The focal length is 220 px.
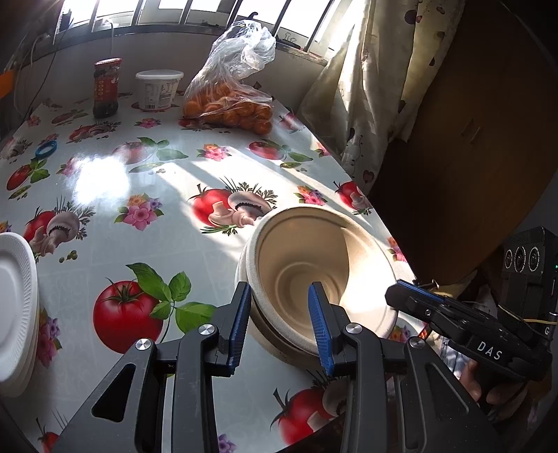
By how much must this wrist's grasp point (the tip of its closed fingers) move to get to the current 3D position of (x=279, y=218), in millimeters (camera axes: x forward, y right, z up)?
(38, 2, 47)

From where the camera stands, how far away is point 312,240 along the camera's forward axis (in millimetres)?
194

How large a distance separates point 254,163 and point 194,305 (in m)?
0.26

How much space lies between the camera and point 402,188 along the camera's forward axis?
86.2cm

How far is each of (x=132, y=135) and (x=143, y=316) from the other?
32.4cm

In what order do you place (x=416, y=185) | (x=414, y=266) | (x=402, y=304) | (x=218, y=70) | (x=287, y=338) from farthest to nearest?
(x=414, y=266)
(x=416, y=185)
(x=218, y=70)
(x=402, y=304)
(x=287, y=338)

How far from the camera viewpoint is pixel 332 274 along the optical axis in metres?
0.20

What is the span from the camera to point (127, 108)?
0.35m

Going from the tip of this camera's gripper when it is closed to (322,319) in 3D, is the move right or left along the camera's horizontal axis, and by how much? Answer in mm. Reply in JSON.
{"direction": "right", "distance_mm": 20}

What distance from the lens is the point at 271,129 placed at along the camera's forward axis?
0.47 metres

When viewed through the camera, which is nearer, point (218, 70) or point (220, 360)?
point (220, 360)

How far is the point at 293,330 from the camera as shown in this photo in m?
0.11

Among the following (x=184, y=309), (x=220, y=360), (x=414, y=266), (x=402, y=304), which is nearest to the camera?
(x=220, y=360)

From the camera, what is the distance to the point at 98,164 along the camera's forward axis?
225 mm

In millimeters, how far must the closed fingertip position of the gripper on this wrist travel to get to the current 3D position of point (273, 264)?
46

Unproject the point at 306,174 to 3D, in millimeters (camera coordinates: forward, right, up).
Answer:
(381, 53, 111)

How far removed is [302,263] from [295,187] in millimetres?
175

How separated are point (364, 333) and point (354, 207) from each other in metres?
0.32

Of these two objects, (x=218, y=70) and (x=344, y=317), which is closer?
(x=344, y=317)

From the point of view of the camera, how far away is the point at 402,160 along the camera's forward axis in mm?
838

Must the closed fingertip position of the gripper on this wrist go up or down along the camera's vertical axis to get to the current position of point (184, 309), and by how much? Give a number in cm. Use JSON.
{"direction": "down", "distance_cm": 3.1}

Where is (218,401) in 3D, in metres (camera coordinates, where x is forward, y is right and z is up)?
(0.125, -0.046, -0.130)

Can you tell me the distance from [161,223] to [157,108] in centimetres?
35.2

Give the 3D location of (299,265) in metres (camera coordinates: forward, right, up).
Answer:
(0.191, 0.020, -0.028)

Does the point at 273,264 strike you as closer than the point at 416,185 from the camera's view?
Yes

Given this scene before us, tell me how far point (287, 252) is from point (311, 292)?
7.5 centimetres

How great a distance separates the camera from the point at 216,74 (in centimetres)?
34.2
